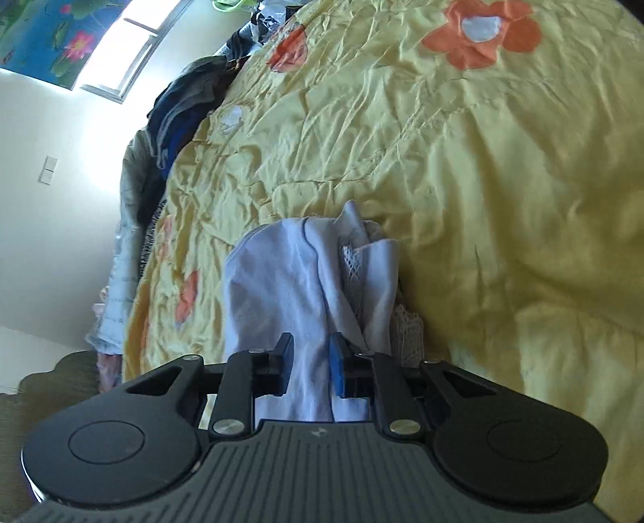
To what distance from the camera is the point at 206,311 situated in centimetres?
31.8

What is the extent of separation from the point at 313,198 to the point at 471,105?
134 millimetres

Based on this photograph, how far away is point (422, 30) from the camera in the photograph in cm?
17.7

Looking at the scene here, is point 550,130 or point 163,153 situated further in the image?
point 163,153

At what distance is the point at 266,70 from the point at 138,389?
0.494 metres

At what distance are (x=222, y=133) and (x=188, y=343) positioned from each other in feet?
1.087

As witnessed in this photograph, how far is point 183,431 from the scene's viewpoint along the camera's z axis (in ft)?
0.170

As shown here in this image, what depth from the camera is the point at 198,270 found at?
36.7 cm

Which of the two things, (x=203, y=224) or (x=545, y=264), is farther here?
(x=203, y=224)

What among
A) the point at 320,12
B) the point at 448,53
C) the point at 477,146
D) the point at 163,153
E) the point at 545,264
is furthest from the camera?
the point at 163,153

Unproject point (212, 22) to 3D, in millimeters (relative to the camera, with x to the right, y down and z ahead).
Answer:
(-759, -1751, 1478)

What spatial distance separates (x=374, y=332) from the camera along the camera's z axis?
4.75 inches

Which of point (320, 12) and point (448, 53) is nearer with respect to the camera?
point (448, 53)

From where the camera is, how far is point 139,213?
86.4cm

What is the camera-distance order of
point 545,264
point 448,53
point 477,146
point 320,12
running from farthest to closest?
point 320,12, point 448,53, point 477,146, point 545,264

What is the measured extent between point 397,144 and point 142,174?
1015 mm

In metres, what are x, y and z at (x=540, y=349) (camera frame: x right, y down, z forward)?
(0.090, 0.032, 0.095)

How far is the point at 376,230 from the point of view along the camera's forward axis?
0.163 meters

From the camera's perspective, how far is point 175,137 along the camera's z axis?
1.873 feet

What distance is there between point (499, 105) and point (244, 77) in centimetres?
52.4

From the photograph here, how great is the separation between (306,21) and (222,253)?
0.384 m

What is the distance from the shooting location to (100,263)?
1644 mm

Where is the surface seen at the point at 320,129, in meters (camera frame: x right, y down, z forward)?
(0.001, -0.122, 0.241)
